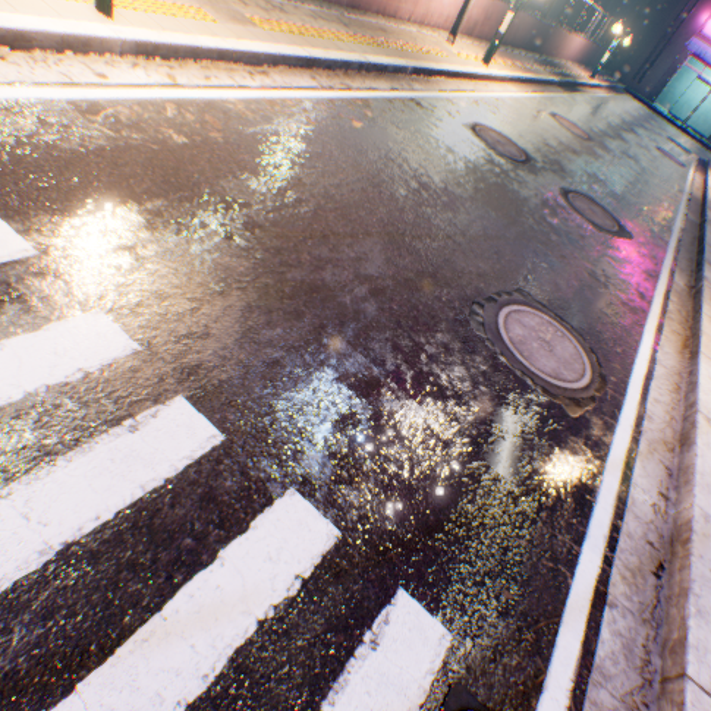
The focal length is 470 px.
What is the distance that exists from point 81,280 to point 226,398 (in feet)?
3.52

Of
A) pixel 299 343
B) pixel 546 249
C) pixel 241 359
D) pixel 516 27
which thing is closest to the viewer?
pixel 241 359

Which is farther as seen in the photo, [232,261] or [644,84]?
[644,84]

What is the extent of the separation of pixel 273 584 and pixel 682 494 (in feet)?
10.5

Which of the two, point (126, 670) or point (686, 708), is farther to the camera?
point (686, 708)

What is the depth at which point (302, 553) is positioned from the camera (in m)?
2.20

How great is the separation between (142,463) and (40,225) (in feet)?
5.61

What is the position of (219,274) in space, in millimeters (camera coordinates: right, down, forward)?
(-896, -534, 3270)

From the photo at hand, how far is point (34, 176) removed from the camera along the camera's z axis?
3.24 metres

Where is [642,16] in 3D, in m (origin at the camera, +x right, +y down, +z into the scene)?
(18.29, -21.44, 28.86)

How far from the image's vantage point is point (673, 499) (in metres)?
3.45

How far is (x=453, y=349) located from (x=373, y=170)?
271cm

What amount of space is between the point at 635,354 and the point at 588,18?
3016 cm

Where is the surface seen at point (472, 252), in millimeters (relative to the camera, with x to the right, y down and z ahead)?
(1286, -1103, 5011)

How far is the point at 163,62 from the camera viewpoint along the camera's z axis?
5.02 m

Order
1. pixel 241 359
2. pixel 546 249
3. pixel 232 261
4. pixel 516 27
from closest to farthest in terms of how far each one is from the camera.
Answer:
pixel 241 359 < pixel 232 261 < pixel 546 249 < pixel 516 27

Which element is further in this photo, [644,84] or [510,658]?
[644,84]

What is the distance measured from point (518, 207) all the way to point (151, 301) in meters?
5.38

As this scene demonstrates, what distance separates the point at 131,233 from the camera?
10.6 feet

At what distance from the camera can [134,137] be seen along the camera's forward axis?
398 cm

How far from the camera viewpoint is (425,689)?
1.98 metres

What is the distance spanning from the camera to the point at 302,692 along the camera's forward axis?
1.83 meters

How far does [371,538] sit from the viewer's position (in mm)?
2368
